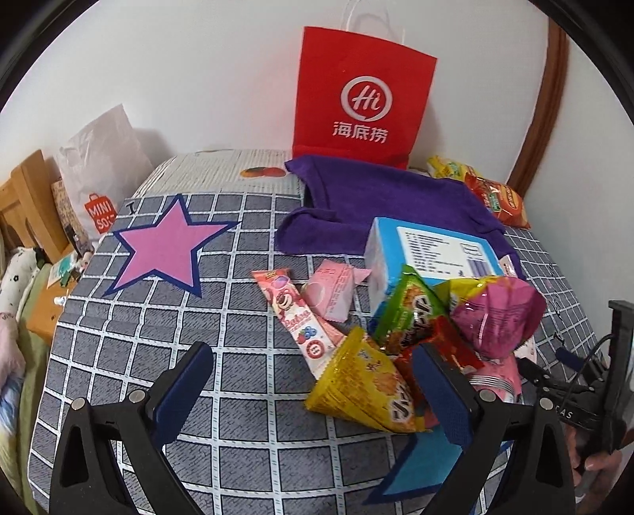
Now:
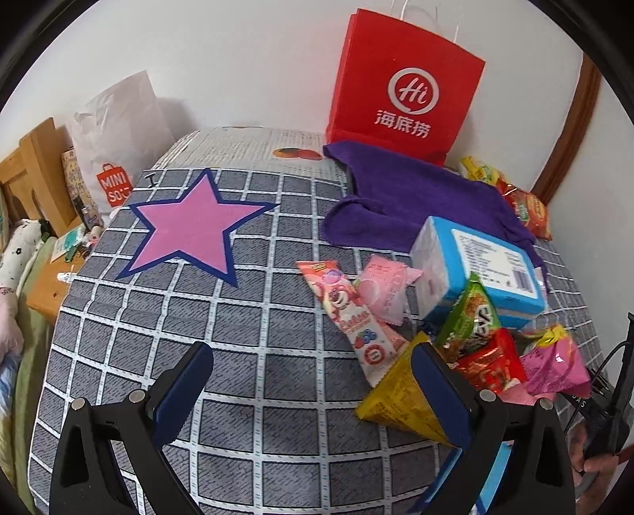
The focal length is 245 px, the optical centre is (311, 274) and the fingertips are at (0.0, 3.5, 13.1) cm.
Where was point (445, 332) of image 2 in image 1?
[383, 325]
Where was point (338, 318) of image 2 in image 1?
[284, 318]
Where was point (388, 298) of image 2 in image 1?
[332, 297]
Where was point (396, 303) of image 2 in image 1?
[340, 301]
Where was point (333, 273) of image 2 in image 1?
[281, 278]
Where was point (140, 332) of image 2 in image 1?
[122, 339]
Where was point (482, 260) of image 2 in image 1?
[429, 253]
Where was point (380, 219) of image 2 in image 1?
[329, 226]
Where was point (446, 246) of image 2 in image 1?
[388, 243]
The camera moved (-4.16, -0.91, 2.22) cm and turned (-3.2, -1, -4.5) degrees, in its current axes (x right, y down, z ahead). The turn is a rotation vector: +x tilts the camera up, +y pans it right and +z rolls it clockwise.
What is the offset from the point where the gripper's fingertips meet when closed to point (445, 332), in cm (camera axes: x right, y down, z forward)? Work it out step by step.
In image 1: (383, 325)
Lens distortion: too large to triangulate
Estimated depth: about 15.6 cm
Right of the camera: about 9.8 cm
Down from the camera: about 4.2 cm
From the fingertips = (right, down, depth) - fingertips = (9.8, 4.2, 15.6) - (0.0, 3.5, 13.1) = (9.8, 0.7, 2.5) cm
Would closing now pinch that exact spot? no
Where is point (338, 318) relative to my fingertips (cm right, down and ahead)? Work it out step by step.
In image 1: (284, 318)
Lens distortion: small
Without the rotation = (284, 318) rotated by (3.2, 1, 4.5) degrees = (286, 302)
Parallax in x = 286 - 338 = -52 px
Pixels from centre = 286 - 311 = -25 px
Depth = (focal length * move right - pixels from centre * move ahead) / parallax = (245 * (-4.16) - (-25) * 2.22) / (-52) = (-1019.2 - (-55.5)) / (-52) = -963.7 / (-52) = 18.5 cm
Right of the camera = (x - centre x) * depth / focal length = (338 - 311) * 18.5 / 245 = 2.0 cm
Down from the camera = (y - centre y) * depth / focal length = (318 - 274) * 18.5 / 245 = 3.3 cm
From the fingertips = (right, down, depth) - fingertips = (2.0, 3.3, 18.5) - (0.0, 3.5, 13.1) = (2.0, -0.2, 5.4) cm
Would closing now pinch that exact spot? no
